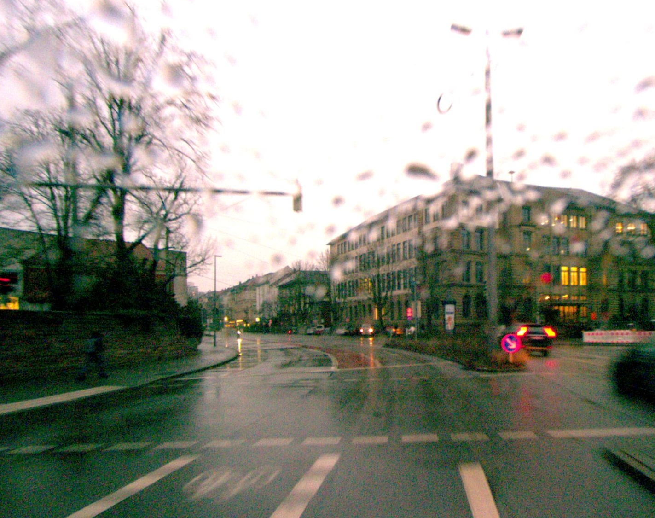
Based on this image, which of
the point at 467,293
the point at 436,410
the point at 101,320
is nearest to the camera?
the point at 436,410

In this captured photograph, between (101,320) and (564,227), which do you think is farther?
(564,227)

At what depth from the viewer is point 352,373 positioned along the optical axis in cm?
1544

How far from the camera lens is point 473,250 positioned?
54683mm

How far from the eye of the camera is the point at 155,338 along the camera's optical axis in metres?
23.3

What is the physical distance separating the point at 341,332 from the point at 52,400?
60.5m

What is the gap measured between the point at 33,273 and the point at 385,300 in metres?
38.0

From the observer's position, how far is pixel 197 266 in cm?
3672

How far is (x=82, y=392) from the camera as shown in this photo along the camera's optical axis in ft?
46.0

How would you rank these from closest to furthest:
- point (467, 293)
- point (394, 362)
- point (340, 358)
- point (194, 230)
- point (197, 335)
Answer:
point (394, 362)
point (340, 358)
point (197, 335)
point (194, 230)
point (467, 293)

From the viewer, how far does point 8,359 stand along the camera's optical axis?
1624cm

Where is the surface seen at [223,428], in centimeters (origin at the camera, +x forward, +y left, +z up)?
(771, 181, -304)

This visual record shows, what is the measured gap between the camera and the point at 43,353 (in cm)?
1728

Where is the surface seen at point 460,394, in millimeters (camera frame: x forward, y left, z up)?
(9430, -3239, -3230)

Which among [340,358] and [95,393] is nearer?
[95,393]

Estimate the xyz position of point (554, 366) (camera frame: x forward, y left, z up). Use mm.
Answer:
(14108, -8589, -3930)

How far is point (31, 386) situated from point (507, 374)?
50.1ft

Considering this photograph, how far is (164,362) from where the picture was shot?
23392 mm

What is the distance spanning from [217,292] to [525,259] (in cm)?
3982

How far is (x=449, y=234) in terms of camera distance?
54.6 m

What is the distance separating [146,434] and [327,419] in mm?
3084

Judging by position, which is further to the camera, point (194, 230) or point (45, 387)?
point (194, 230)

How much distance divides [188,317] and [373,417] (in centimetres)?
2217
